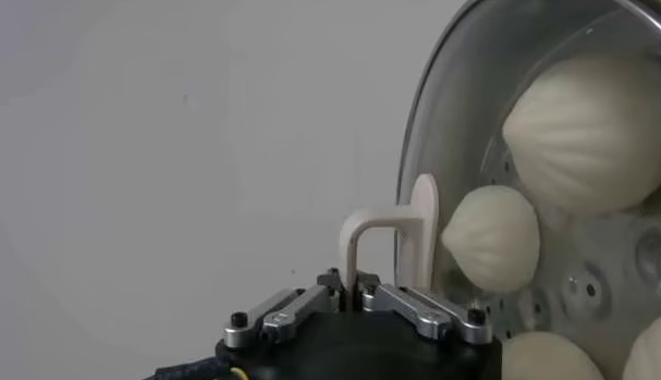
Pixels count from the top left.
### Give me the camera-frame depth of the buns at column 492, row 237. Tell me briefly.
Roughly 25.4 centimeters from the viewpoint.

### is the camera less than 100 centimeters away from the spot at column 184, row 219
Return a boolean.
True

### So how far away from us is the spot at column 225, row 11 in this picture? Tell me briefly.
Roughly 43.6 centimeters.

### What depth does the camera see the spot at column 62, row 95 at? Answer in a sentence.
It's roughly 44.7 centimeters from the lens.

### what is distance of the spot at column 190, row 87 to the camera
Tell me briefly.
44.8 centimeters from the camera.

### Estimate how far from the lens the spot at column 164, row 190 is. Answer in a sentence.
I'd say 46.3 centimeters.

